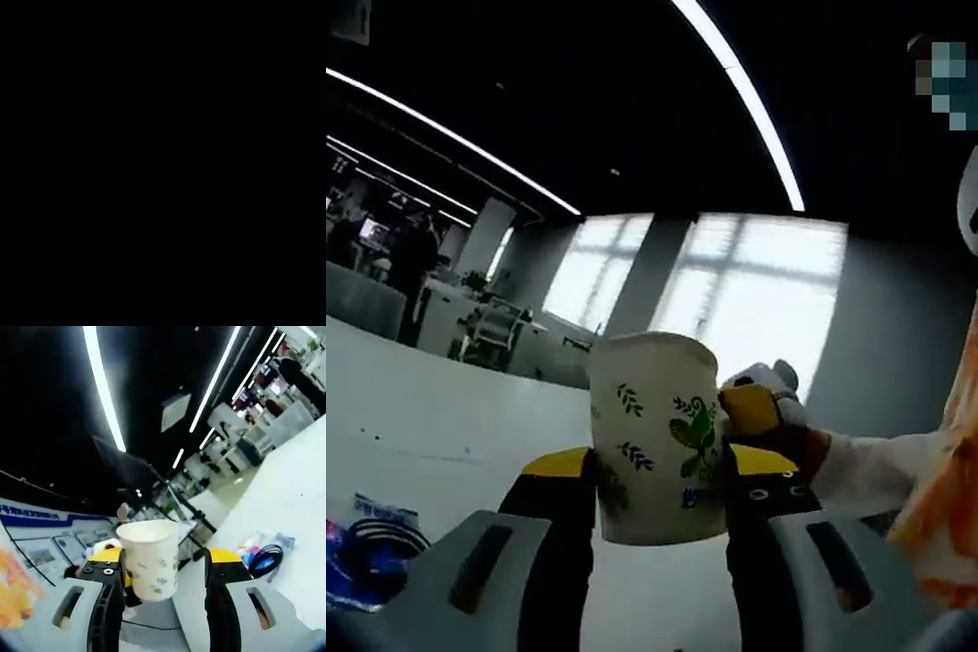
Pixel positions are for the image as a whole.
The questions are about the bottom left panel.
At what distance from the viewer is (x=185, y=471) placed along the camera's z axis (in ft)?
17.536

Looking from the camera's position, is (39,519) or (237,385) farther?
(237,385)

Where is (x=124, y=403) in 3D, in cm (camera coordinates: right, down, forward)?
(-67.5, -149.9, 215.8)

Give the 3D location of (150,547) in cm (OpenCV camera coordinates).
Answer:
(-1.0, 4.6, 10.7)

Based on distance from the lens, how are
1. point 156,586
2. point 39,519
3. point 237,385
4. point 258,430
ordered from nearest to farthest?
point 156,586 < point 39,519 < point 258,430 < point 237,385

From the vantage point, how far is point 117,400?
198.1 cm

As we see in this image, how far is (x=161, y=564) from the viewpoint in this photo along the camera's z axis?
0.364 ft

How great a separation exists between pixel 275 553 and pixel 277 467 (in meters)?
0.610

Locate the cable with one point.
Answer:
[265, 560]

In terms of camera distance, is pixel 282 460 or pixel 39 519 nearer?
pixel 282 460

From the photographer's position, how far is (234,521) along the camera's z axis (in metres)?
0.687

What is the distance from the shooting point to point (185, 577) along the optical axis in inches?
24.09

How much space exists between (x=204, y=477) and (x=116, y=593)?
17.511ft

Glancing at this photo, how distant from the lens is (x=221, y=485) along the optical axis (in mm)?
5138

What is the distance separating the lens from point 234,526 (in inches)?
25.97

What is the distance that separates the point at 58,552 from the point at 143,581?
2.135m

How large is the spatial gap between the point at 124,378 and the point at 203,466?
4.145 meters

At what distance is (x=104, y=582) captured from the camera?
0.208 feet
